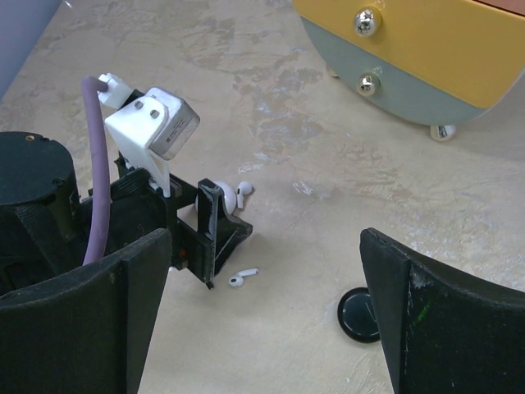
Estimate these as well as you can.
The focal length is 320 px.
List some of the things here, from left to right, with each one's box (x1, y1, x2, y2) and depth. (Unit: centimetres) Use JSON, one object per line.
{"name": "white wireless earbud", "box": [237, 181, 253, 209], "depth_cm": 37.9}
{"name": "black round disc", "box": [337, 287, 380, 343], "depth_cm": 29.1}

